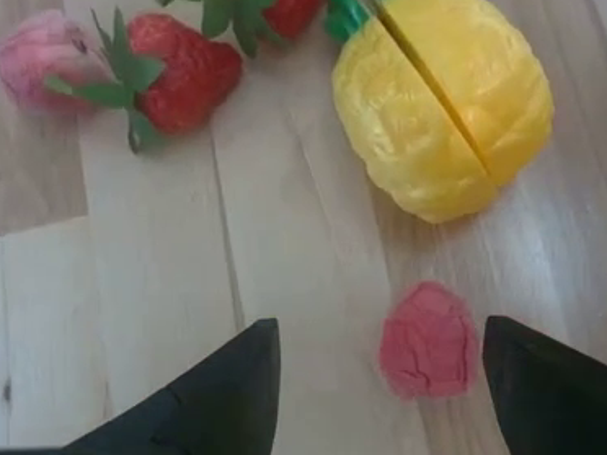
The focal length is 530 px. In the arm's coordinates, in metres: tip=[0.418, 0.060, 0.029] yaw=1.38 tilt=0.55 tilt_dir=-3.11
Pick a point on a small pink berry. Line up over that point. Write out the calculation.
Small pink berry: pixel (428, 341)
Going straight down, the gripper lands at: (388, 337)
Offset right in the picture ≈ 0.009 m
Offset up in the picture ≈ -0.001 m
Picture right, in the arm's axes = (cos(yaw), sin(yaw)) = (cos(1.38), sin(1.38)) = (0.190, 0.982)
Picture up, in the arm's axes = (-sin(yaw), cos(yaw)) = (-0.982, 0.190)
Move = offset right · picture right + offset up · picture up = 0.009 · (0.190, 0.982) + (-0.001) · (-0.982, 0.190) = (0.003, 0.009) m
Goal = tip + move = (0.418, 0.060) + (0.003, 0.009) = (0.421, 0.069) m
Distance to move = √(0.003² + 0.009²) = 0.009 m
Lined up before the move (within 0.02 m)? 0.009 < 0.02, so yes
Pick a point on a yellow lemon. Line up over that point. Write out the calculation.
Yellow lemon: pixel (446, 98)
Going straight down, the gripper lands at: (388, 337)
Offset right in the picture ≈ 0.014 m
Offset up in the picture ≈ 0.051 m
Picture right, in the arm's axes = (cos(yaw), sin(yaw)) = (cos(1.38), sin(1.38)) = (0.190, 0.982)
Picture up, in the arm's axes = (-sin(yaw), cos(yaw)) = (-0.982, 0.190)
Move = offset right · picture right + offset up · picture up = 0.014 · (0.190, 0.982) + 0.051 · (-0.982, 0.190) = (-0.047, 0.023) m
Goal = tip + move = (0.418, 0.060) + (-0.047, 0.023) = (0.371, 0.083) m
Distance to move = √((-0.047)² + 0.023²) = 0.052 m
Lined up before the move (within 0.02 m)? 0.052 ≥ 0.02, so no
